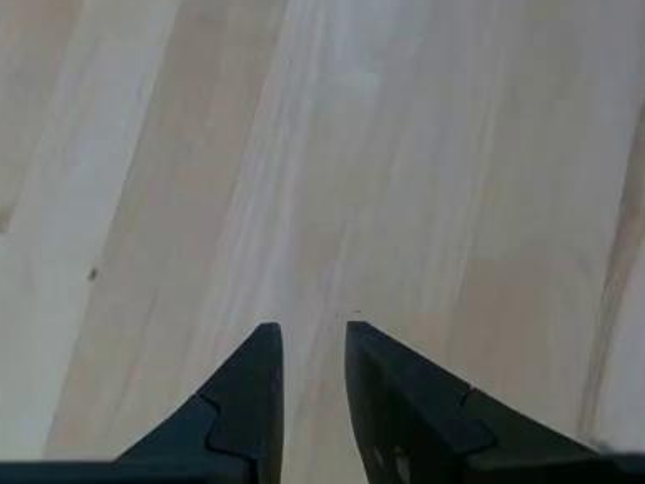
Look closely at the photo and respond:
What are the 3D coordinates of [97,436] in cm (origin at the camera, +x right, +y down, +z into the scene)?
(-8.8, 7.6, 20.1)

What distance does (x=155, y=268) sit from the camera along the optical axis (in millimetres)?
211

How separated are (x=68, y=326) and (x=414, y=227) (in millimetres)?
143

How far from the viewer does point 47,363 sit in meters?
0.21

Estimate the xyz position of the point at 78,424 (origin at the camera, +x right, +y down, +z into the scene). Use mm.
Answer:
(-96, 72, 202)

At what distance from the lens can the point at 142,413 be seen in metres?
0.20

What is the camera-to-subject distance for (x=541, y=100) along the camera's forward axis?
0.21 m

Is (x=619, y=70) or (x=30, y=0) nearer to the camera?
(x=619, y=70)

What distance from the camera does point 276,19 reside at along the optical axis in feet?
0.74

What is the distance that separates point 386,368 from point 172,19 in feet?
0.66

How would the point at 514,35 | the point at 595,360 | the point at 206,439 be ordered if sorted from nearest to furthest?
1. the point at 206,439
2. the point at 595,360
3. the point at 514,35

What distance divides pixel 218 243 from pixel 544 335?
0.12 metres

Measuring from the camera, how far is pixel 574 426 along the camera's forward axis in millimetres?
193

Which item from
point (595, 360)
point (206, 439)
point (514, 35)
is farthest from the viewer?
point (514, 35)

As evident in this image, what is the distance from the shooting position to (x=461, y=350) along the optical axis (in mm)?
199

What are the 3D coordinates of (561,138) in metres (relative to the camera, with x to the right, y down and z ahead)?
(0.087, -0.038, 0.210)

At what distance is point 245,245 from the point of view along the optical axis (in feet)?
0.69

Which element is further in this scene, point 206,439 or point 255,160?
point 255,160

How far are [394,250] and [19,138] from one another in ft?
0.56

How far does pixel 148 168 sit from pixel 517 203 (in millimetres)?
145

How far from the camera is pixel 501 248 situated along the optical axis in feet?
0.67

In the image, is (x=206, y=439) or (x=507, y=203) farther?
(x=507, y=203)

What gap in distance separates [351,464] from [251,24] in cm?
18.0
